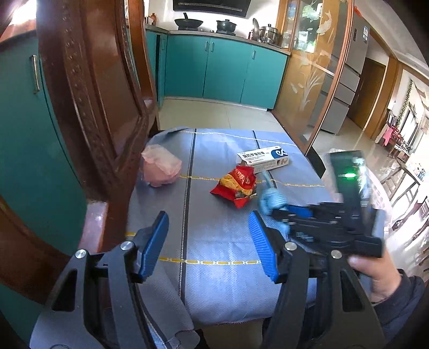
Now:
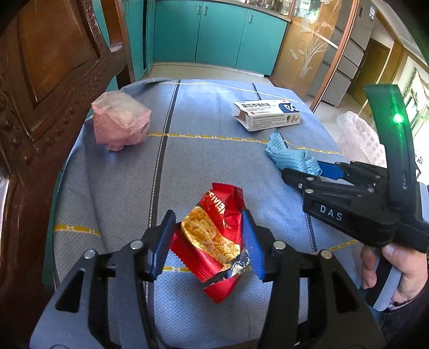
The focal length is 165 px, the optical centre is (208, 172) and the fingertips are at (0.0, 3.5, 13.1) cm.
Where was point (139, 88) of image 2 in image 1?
[164, 136]
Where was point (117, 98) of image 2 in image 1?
[159, 151]
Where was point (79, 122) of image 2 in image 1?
[136, 166]
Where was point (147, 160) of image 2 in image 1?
[177, 194]
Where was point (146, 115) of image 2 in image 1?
[179, 164]
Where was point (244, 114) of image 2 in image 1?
[244, 162]
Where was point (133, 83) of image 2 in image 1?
[161, 132]
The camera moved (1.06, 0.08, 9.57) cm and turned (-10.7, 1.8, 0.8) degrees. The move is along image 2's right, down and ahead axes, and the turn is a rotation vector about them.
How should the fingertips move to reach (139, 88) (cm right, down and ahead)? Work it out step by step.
Same point in image 1: (164, 136)
Lens distortion: too large to triangulate
Depth: about 26.0 cm
Right of the camera: about -12.7 cm
Down from the camera: about -15.7 cm
From the fingertips = (right, down, depth) - fingertips = (-12.7, -15.7, 26.0) - (0.0, 3.5, 13.1) = (-12.7, -19.2, 12.9) cm
Would closing now pinch that exact spot? no
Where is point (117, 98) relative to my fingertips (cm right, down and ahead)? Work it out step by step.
Same point in image 1: (159, 151)
Lens distortion: too large to triangulate
Depth: about 14.4 cm
Right of the camera: about -9.7 cm
Down from the camera: about -7.9 cm
From the fingertips = (right, down, depth) - fingertips = (-9.7, -7.9, 14.4) - (0.0, 3.5, 13.1) = (-9.7, -11.4, 1.3) cm
Would closing now pinch that exact spot? no
